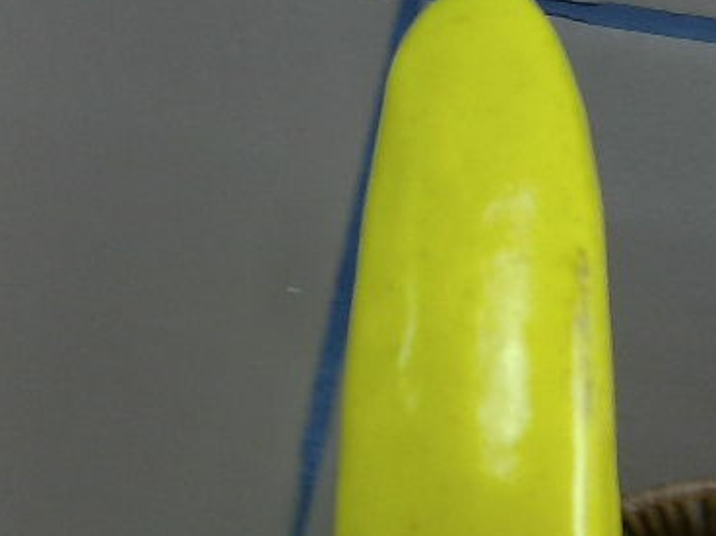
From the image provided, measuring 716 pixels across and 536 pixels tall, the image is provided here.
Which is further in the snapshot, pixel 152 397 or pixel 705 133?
pixel 152 397

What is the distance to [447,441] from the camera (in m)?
0.111

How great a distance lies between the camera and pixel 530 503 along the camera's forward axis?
4.26 inches

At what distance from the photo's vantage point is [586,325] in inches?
4.69

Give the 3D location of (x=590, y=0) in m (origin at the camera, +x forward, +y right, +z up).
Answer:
(0.358, 0.093, 0.107)

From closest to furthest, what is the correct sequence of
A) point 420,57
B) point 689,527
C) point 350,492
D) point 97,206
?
point 350,492 → point 420,57 → point 689,527 → point 97,206

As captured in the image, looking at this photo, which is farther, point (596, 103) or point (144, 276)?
point (144, 276)

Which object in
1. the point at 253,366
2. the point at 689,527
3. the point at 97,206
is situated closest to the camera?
the point at 689,527

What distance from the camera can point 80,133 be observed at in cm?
39.7

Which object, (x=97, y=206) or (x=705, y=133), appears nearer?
(x=705, y=133)

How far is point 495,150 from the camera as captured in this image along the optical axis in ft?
0.415

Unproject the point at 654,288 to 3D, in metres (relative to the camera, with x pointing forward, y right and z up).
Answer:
(0.338, 0.113, -0.008)

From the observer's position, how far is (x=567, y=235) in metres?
0.123

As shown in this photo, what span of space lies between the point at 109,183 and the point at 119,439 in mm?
109

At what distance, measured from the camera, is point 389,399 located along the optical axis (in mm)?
118

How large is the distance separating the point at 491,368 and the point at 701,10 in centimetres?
28.7

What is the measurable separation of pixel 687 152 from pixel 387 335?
0.259 meters

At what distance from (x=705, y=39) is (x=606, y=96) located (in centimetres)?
4.3

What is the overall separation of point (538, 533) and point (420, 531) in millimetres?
14

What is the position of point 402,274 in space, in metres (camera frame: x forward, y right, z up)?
(0.123, 0.006, -0.001)

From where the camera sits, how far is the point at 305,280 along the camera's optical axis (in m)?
0.367

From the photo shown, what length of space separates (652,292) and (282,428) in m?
0.155

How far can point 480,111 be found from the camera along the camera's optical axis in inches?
5.14
